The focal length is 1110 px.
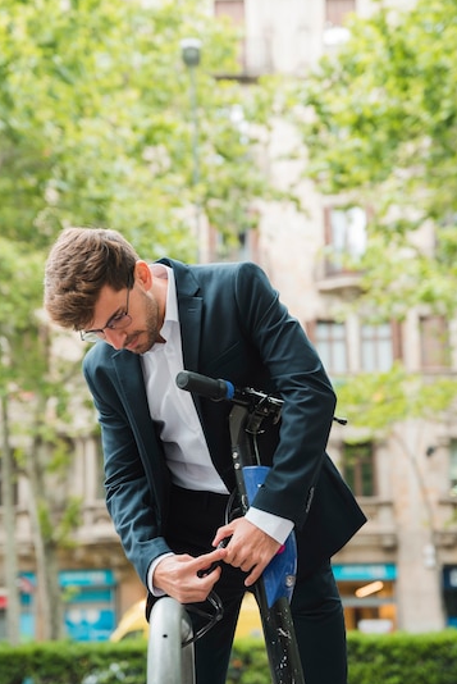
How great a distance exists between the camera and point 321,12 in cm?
3014

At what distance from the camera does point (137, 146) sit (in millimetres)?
16418

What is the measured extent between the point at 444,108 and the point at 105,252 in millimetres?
10235

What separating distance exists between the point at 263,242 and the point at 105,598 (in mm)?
9964

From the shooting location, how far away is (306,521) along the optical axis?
9.48ft

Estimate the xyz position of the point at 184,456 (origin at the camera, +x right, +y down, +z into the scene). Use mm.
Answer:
(-112, 295, 2865)

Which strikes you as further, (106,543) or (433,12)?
(106,543)

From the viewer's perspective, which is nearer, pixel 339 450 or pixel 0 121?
pixel 0 121

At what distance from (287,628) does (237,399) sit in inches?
21.7

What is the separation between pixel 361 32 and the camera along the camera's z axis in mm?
13346

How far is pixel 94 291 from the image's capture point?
2501mm

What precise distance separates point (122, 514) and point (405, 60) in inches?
406

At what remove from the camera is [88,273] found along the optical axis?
249 centimetres

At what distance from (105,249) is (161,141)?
14933 millimetres

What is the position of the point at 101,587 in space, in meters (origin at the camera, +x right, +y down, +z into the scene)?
(-3.13, 6.05, 27.49)

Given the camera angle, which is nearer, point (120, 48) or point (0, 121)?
point (0, 121)

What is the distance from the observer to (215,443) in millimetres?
2797

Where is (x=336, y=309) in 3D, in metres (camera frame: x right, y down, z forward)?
(1.98, -0.60, 20.50)

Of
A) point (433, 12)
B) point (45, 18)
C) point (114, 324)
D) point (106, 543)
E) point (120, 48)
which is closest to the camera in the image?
point (114, 324)

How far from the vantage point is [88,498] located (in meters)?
27.8

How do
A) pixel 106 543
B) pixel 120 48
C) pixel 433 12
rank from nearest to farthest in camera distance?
pixel 433 12, pixel 120 48, pixel 106 543

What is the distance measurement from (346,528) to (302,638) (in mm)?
305

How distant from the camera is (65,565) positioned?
2771 cm
